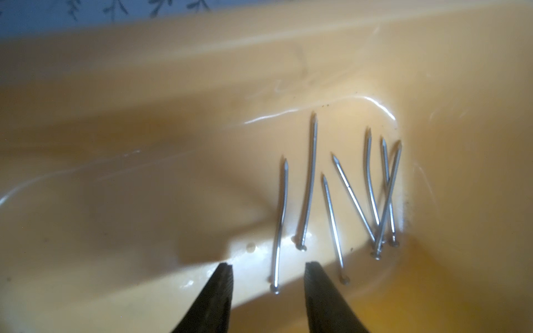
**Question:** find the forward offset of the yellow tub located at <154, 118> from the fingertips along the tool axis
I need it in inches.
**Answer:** 0.7 inches.

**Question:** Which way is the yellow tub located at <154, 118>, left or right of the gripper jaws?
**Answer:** Left.

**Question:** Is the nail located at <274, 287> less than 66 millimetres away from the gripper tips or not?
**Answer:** Yes.

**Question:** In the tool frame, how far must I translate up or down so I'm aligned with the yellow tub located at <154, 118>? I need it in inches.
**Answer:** Up by 2.7 inches.

